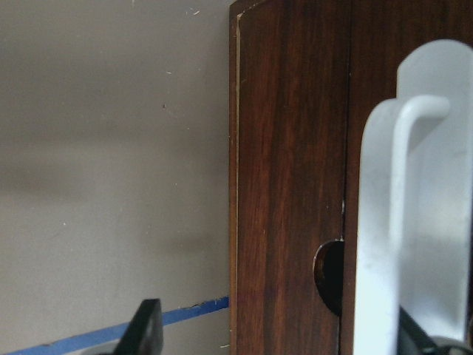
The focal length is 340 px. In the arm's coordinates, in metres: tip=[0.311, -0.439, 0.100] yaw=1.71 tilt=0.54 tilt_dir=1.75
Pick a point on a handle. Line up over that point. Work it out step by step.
Handle: at (399, 222)
Where the gripper would land: (181, 250)
Error right in the picture ≈ 0.013 m
Error up in the picture ≈ 0.048 m
Picture right, in the arm's axes = (cos(yaw), sin(yaw)) = (cos(1.71), sin(1.71)) = (-0.139, 0.990)
Picture up, in the arm's axes = (-sin(yaw), cos(yaw)) = (-0.990, -0.139)
Move = error right × picture right + error up × picture up = 0.013 × (-0.139, 0.990) + 0.048 × (-0.990, -0.139) = (-0.049, 0.006) m
Target = tip + move = (0.311, -0.439) + (-0.049, 0.006) = (0.262, -0.433) m
Distance to move = √((-0.049)² + 0.006²) = 0.049 m
Lined up already (within 0.02 m)? 0.049 ≥ 0.02, so no
